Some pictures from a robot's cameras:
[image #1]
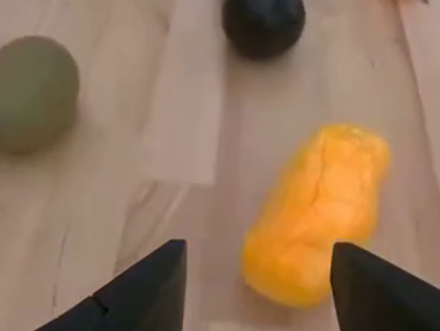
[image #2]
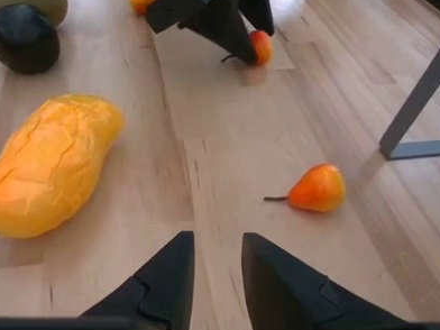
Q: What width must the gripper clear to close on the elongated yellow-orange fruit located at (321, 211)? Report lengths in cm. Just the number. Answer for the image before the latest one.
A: 4.8
